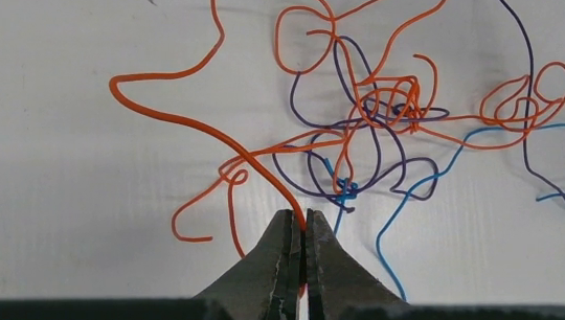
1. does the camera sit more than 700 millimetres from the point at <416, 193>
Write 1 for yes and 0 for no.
0
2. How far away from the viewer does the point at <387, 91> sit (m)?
0.276 metres or so.
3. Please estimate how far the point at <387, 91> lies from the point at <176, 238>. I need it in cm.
Somewhere around 15.0 centimetres.
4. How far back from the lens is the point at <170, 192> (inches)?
Roughly 9.8 inches.
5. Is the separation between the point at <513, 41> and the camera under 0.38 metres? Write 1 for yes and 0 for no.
1
